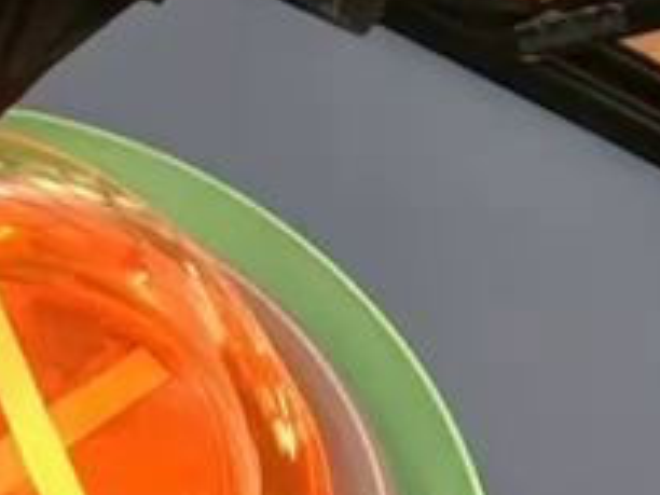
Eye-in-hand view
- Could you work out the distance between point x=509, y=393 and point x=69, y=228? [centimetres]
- around 17.9 cm
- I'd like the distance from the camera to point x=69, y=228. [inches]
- around 11.7 in
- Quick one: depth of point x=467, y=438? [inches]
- around 14.4 in
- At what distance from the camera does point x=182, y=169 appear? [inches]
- around 13.2 in
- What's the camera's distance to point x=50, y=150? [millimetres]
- around 314 mm
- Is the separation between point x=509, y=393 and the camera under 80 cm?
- yes
